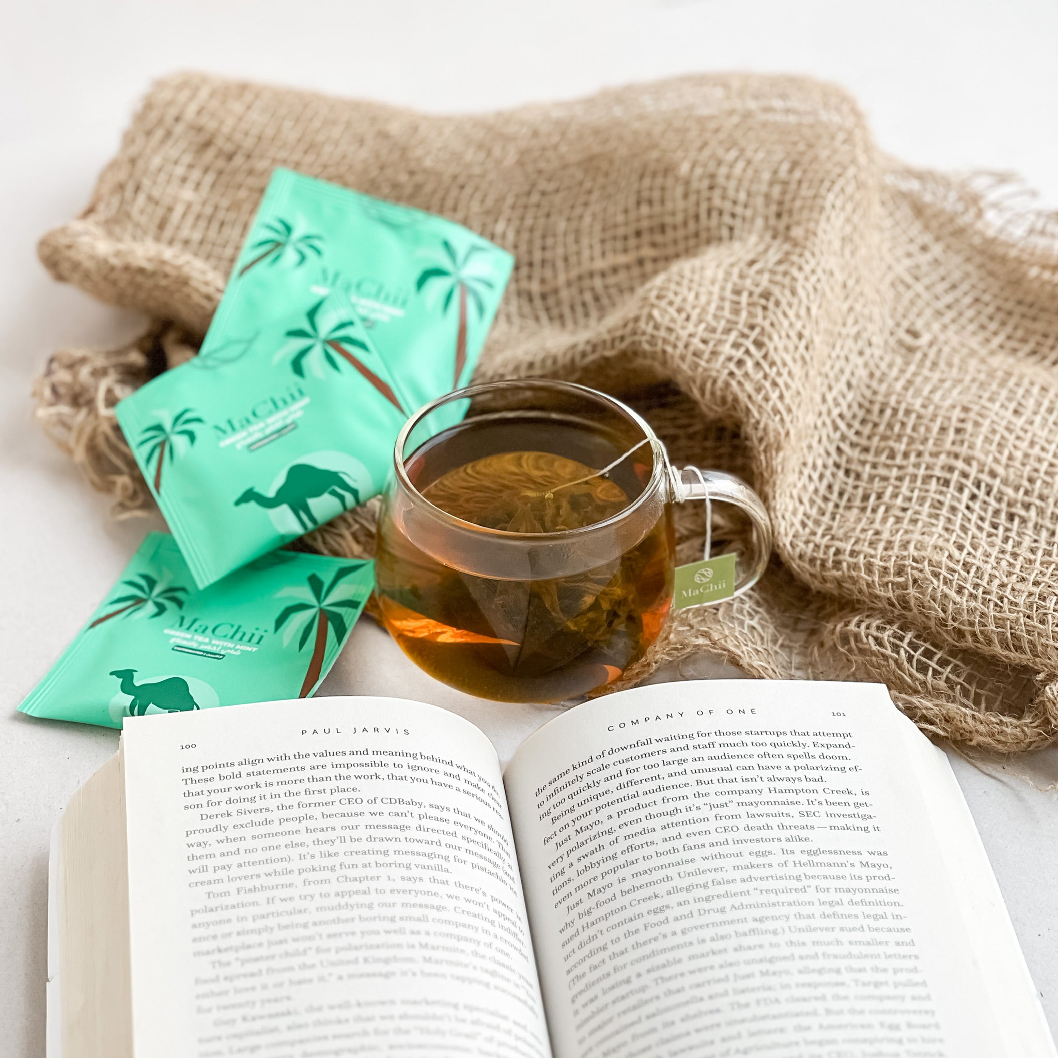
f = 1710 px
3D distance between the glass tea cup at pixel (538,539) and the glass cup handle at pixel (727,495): 0.07 m
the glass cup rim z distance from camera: 0.55 m
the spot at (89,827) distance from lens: 0.48 m
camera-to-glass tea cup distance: 0.50 m
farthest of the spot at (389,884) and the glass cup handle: the glass cup handle
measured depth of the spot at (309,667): 0.55 m
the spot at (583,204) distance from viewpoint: 0.66 m
